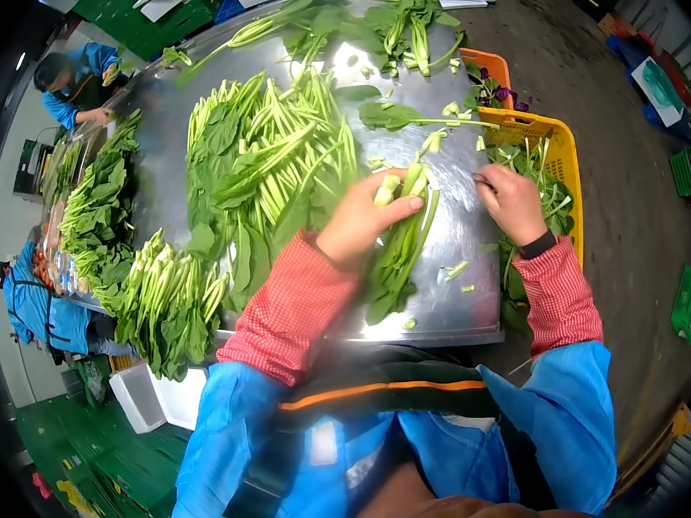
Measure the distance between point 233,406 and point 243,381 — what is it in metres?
0.041

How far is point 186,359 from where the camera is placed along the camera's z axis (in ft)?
1.820

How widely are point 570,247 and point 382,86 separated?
1.722 feet

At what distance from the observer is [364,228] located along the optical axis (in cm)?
27.5

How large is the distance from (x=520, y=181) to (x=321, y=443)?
1.171ft

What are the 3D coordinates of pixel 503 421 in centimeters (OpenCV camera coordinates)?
(14.7, 15.4, 18.2)

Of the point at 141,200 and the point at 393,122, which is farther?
the point at 141,200

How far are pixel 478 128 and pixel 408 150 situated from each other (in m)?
0.176

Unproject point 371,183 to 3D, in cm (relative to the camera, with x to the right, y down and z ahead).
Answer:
(2.9, -8.3, 28.1)

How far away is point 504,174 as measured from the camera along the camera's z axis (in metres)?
0.282

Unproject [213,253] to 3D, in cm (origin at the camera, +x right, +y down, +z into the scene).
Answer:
(-31.5, -1.3, 57.9)

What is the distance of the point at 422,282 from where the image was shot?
0.520 m

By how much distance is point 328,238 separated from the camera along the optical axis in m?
0.286

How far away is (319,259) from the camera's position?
27.5cm

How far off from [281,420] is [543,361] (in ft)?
1.028

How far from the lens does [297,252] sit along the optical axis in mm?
281

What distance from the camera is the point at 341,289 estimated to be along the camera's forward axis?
0.952 feet

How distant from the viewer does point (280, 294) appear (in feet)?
0.927

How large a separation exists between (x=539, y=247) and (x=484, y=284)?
207 millimetres
